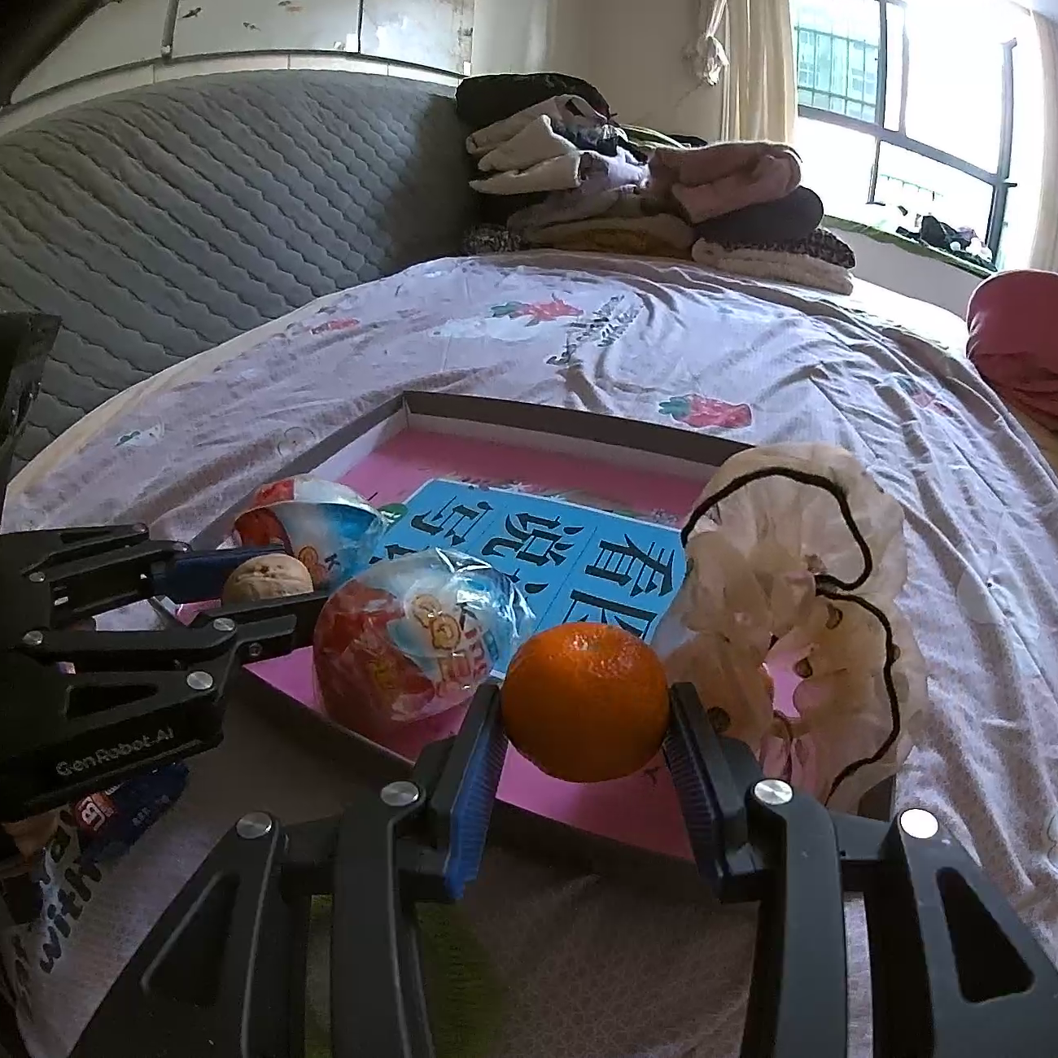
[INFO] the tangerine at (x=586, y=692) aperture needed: 3.6cm
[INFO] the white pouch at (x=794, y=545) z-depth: 11.4cm
